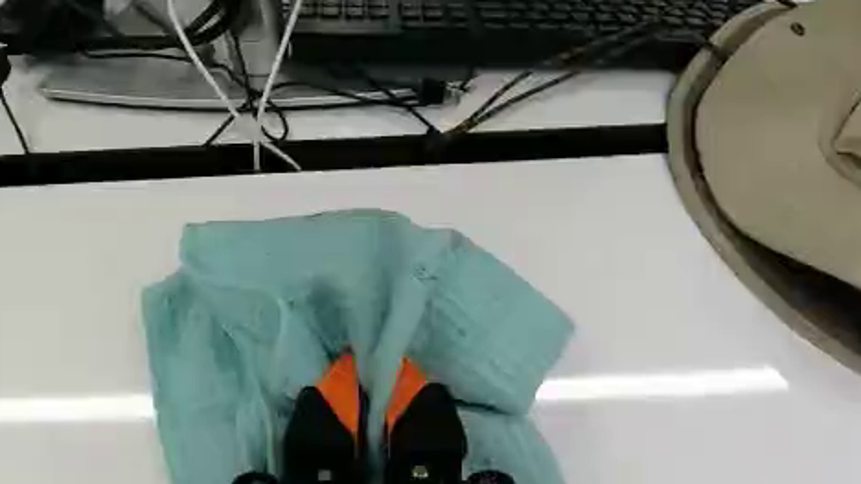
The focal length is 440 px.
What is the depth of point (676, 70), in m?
0.353
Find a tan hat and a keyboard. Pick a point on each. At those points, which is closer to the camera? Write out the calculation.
Tan hat: at (803, 126), depth: about 29.5 cm
Keyboard: at (411, 23), depth: about 33.2 cm
Comparison: 29.5 < 33.2
Answer: tan hat
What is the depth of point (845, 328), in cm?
23.3
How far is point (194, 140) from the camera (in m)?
0.312
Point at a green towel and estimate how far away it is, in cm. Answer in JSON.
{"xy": [271, 299], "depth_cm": 18.5}
